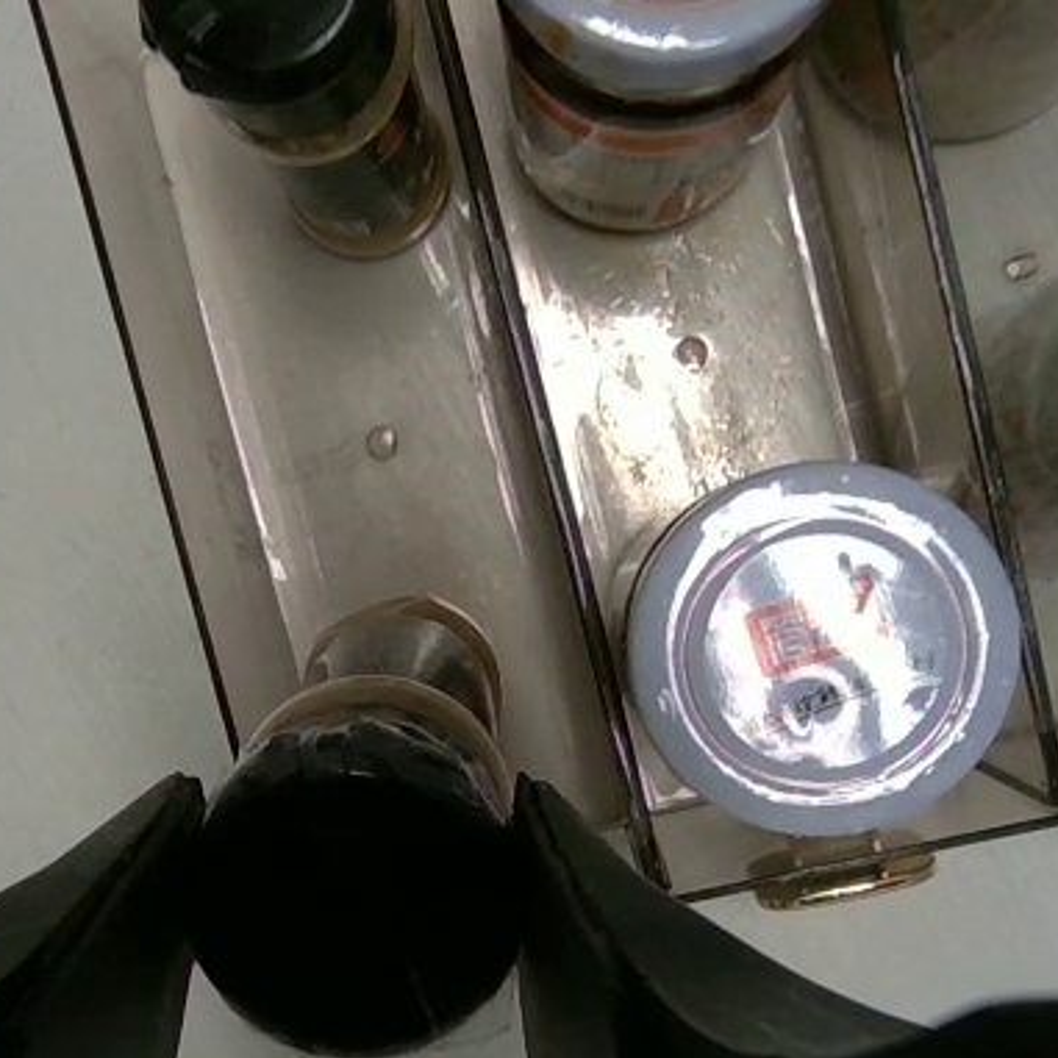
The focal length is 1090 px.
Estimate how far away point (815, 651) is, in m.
0.17
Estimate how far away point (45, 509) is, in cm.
29.2
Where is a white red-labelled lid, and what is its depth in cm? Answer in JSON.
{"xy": [823, 617], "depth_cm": 17.4}
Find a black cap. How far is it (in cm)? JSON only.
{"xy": [254, 54], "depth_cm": 16.6}
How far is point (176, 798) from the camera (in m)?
0.13
